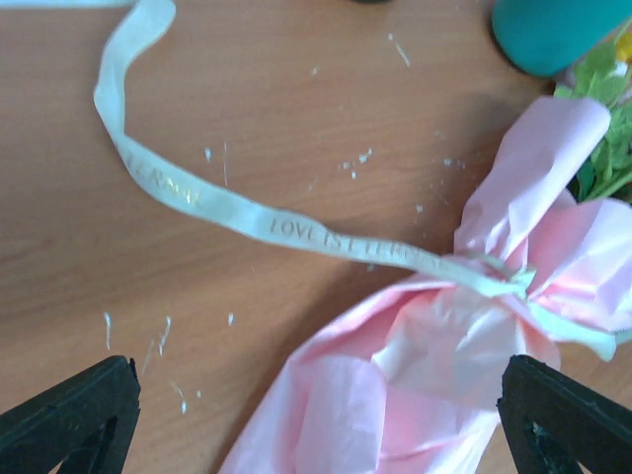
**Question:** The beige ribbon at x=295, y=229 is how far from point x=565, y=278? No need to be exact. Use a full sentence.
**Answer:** As the crow flies, point x=565, y=278 to the beige ribbon at x=295, y=229 is 18 cm.

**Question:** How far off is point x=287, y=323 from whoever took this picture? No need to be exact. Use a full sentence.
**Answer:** Point x=287, y=323 has a depth from the camera of 25 cm.

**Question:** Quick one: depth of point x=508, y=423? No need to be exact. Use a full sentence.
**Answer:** Along the camera's viewing axis, point x=508, y=423 is 9 cm out.

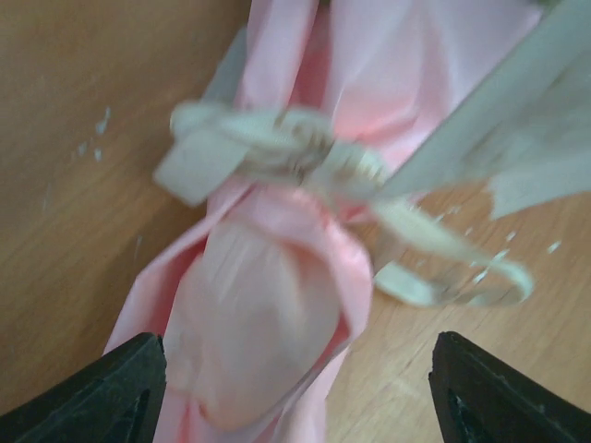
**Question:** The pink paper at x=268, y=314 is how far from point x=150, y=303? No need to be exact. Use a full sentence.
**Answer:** As the crow flies, point x=150, y=303 to the pink paper at x=268, y=314 is 6 cm.

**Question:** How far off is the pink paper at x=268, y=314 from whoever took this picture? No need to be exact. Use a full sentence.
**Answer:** The pink paper at x=268, y=314 has a depth from the camera of 13 cm.

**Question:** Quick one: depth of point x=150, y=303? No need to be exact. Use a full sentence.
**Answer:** Along the camera's viewing axis, point x=150, y=303 is 16 cm out.

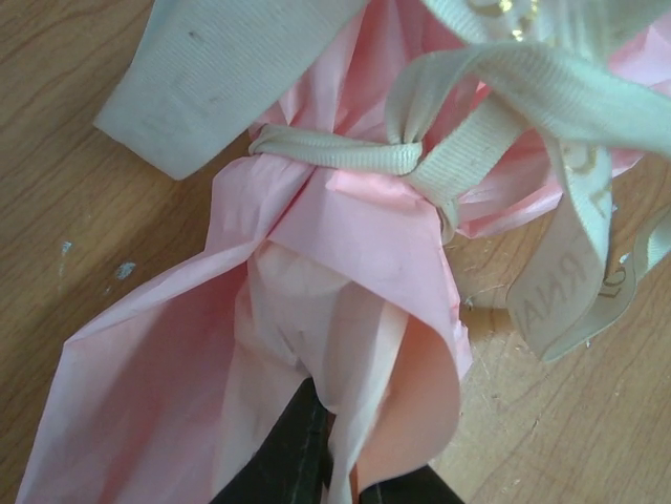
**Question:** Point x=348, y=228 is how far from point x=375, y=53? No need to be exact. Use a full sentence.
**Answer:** As the crow flies, point x=375, y=53 to point x=348, y=228 is 4 cm.

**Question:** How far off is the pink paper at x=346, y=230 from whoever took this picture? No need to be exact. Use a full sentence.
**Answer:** The pink paper at x=346, y=230 has a depth from the camera of 7 cm.

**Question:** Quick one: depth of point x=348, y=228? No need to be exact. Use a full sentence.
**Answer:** Along the camera's viewing axis, point x=348, y=228 is 7 cm out.

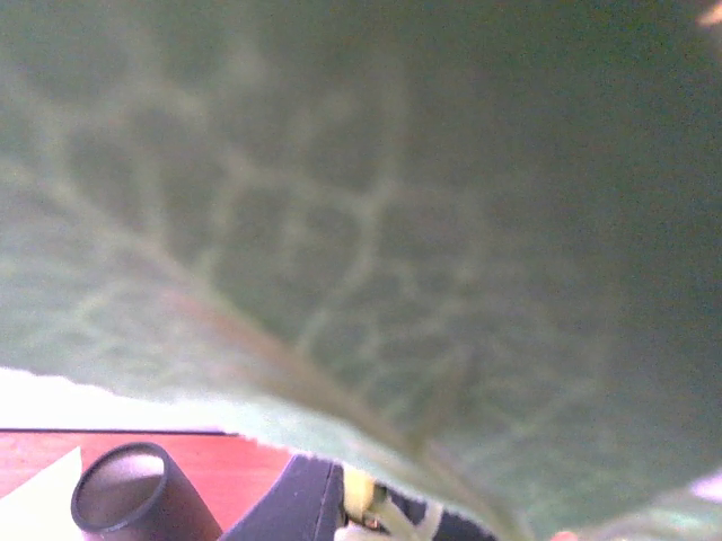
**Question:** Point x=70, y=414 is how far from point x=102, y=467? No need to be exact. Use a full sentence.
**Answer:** As the crow flies, point x=102, y=467 to point x=70, y=414 is 33 cm.

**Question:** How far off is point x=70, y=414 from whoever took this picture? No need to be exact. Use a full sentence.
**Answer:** Point x=70, y=414 has a depth from the camera of 61 cm.

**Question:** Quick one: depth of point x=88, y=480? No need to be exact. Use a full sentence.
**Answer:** Along the camera's viewing axis, point x=88, y=480 is 33 cm out.

